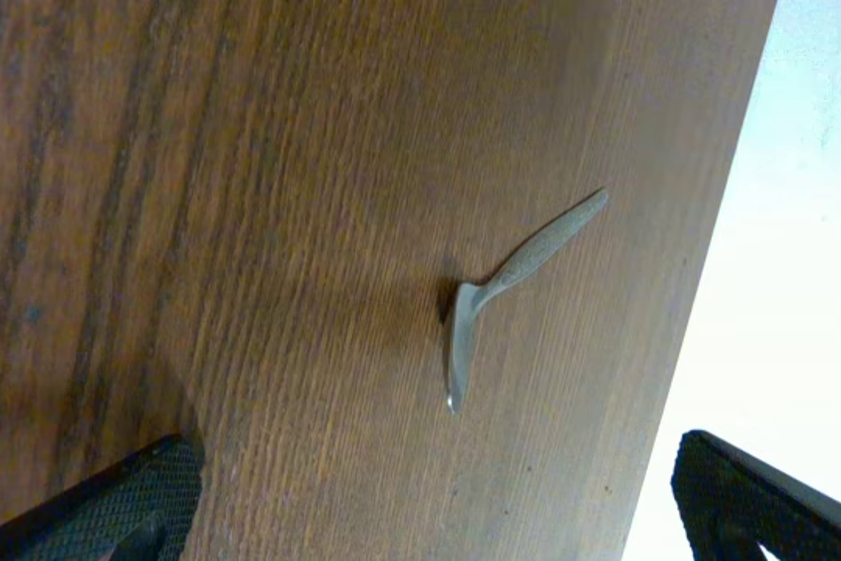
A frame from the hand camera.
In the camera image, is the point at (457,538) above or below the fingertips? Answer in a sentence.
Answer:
The point at (457,538) appears below the fingertips in the camera image.
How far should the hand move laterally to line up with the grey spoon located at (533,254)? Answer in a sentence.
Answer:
Seen from the wrist camera, the grey spoon located at (533,254) is offset from the fingertips by 3.4 cm right.
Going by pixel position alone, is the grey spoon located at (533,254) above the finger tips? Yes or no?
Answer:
Yes.
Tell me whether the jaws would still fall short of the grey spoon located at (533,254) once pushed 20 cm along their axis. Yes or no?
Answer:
no
